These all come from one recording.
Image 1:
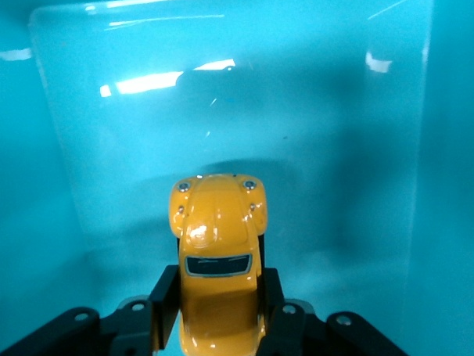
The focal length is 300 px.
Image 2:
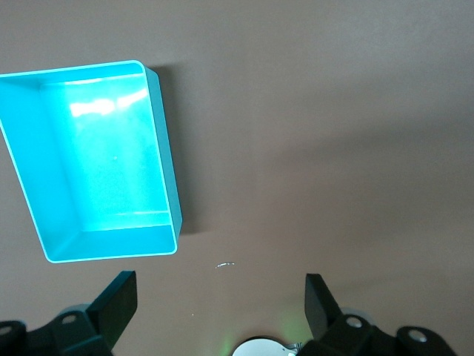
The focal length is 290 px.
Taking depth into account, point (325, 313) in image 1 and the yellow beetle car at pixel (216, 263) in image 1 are 135 millimeters apart.
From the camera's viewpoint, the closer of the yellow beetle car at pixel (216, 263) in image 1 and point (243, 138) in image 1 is the yellow beetle car at pixel (216, 263) in image 1.
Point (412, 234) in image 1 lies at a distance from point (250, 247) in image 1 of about 135 millimeters.
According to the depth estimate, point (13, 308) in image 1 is 145 millimeters from the camera.
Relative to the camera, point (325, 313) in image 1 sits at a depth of 226 millimeters.
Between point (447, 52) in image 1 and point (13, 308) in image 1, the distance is 259 millimeters.
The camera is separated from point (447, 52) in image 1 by 164 millimeters.
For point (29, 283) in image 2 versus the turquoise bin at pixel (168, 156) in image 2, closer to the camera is the turquoise bin at pixel (168, 156) in image 2.
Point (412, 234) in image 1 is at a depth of 207 millimeters.
